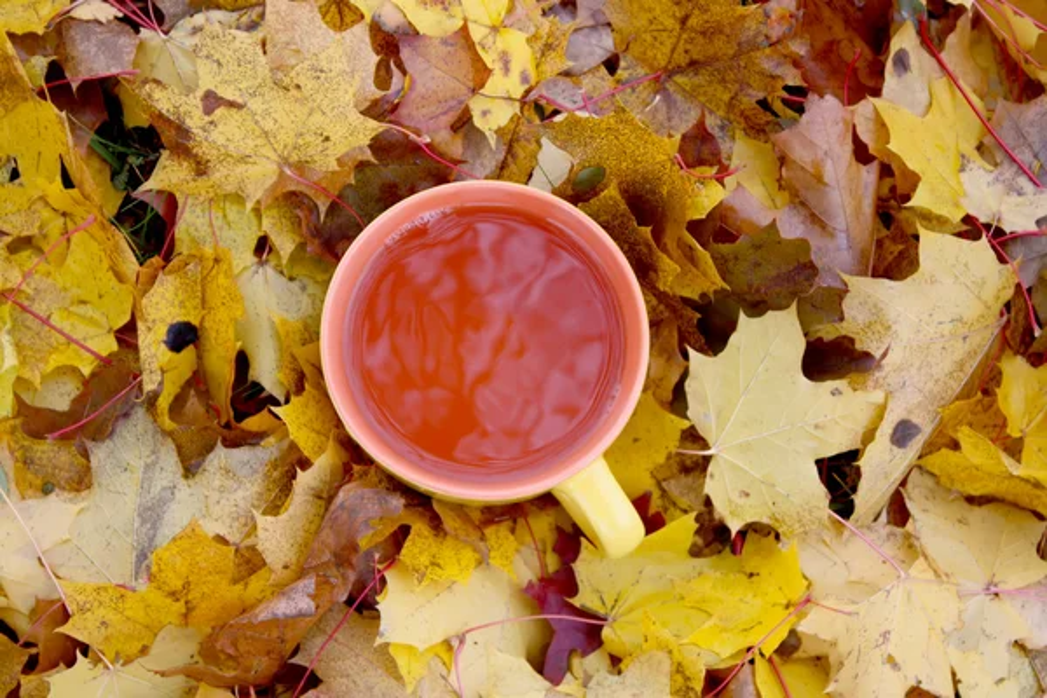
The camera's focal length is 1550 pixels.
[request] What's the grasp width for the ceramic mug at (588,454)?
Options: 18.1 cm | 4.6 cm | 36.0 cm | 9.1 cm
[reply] 9.1 cm
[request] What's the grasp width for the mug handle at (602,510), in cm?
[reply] 1.6 cm.
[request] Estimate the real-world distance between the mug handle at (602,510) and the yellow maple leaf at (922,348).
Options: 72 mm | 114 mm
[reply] 114 mm
